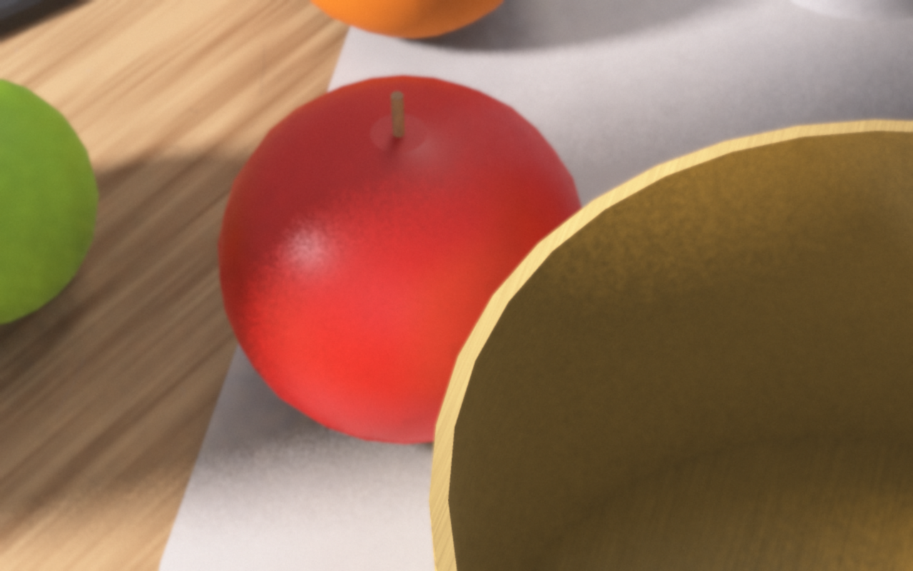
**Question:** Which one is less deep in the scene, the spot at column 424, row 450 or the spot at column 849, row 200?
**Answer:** spot at column 849, row 200

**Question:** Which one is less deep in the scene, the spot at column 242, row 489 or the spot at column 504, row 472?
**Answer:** spot at column 504, row 472

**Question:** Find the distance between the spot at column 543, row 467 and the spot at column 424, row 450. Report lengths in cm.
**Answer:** 5.3

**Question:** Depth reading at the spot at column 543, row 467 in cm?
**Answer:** 34.8

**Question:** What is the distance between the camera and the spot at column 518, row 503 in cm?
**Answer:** 34.3

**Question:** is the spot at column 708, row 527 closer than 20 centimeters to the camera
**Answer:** No

